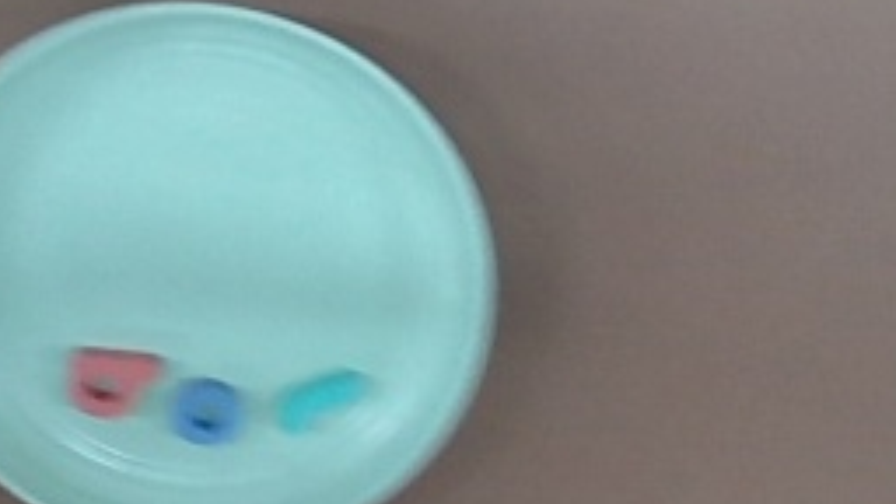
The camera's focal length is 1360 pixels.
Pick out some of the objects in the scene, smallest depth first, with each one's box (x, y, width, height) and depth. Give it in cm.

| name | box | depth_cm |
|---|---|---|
| blue plastic piece | [276, 371, 98, 63] | 48.6 |
| red plastic piece | [70, 346, 94, 74] | 48.8 |
| blue plastic piece | [172, 378, 73, 66] | 49.1 |

